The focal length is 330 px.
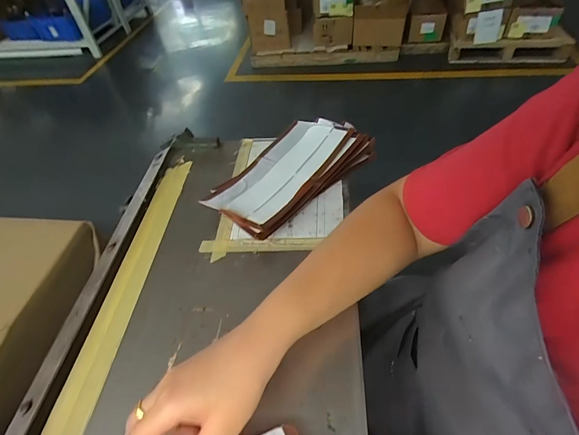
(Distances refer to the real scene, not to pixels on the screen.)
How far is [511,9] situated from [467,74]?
361 millimetres

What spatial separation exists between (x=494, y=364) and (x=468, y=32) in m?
2.249

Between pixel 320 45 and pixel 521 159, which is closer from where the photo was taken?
pixel 521 159

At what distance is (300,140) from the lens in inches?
19.65

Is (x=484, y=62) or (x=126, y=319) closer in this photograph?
(x=126, y=319)

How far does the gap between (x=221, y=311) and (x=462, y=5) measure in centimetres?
232.0

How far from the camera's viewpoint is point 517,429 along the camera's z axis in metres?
0.184

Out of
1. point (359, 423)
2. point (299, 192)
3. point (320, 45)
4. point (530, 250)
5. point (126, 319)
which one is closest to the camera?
point (530, 250)

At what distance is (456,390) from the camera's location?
232 mm

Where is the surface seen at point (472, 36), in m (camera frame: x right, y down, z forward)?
(1.065, -1.055, 1.938)

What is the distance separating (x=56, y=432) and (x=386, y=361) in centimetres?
37.1

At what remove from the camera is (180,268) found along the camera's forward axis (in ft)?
1.291

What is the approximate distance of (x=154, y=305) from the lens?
1.213ft

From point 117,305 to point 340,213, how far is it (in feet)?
0.936

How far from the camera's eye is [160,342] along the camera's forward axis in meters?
0.340

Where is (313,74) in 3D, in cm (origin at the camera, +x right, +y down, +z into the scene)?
(18.5, -108.6, 252.1)

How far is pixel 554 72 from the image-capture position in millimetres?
1992

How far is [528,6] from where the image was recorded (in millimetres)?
1824

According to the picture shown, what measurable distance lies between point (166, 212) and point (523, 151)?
403 mm

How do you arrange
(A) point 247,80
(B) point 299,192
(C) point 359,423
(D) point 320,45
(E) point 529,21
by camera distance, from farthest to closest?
(A) point 247,80 > (D) point 320,45 > (E) point 529,21 > (B) point 299,192 > (C) point 359,423

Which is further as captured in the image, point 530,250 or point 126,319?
point 126,319

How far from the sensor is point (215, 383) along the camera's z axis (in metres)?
0.225

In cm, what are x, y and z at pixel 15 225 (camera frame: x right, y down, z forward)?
(-56.2, 1.7, 68.0)
